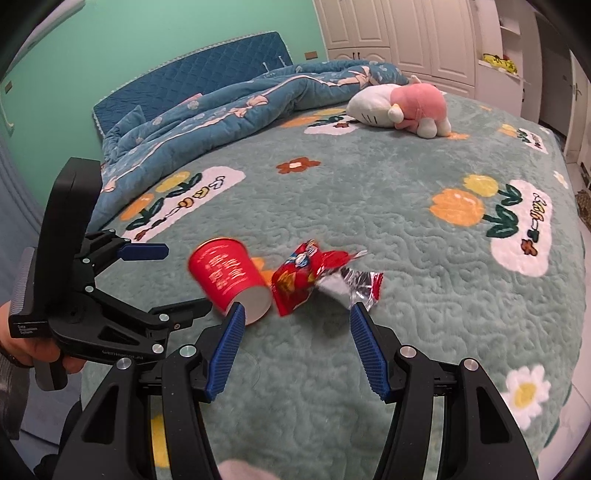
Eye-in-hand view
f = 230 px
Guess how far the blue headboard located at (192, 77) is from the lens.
~128.9 cm
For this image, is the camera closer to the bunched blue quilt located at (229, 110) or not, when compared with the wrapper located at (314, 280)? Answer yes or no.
no
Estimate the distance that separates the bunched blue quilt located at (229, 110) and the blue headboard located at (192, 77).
~120.5 cm
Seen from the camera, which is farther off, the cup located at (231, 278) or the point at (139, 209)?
the point at (139, 209)
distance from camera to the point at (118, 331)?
~9.7 cm
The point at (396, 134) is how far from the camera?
~44.9 cm
